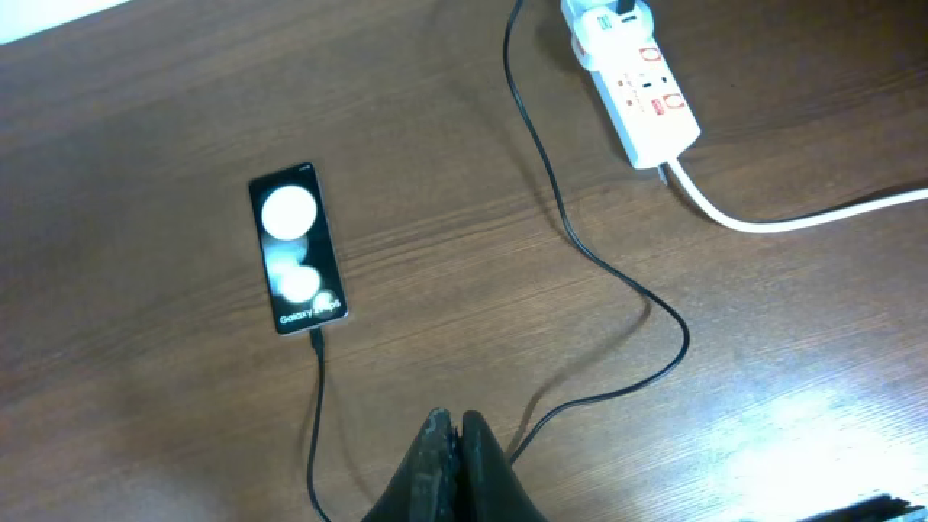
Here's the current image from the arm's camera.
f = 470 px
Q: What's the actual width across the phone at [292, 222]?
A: Around 6.9 cm across.
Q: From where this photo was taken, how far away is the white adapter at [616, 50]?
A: That's 43.4 cm.
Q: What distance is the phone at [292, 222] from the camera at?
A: Estimated at 46.7 cm.
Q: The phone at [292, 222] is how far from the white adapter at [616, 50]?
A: approx 35.1 cm
